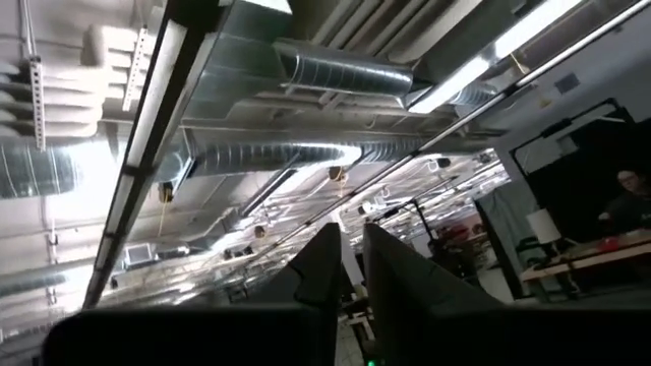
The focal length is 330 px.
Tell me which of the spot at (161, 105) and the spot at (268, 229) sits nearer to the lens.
spot at (161, 105)

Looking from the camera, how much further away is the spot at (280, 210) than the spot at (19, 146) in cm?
375

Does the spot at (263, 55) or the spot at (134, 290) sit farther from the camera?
spot at (134, 290)

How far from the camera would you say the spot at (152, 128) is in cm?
169

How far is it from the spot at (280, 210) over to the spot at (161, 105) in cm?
435

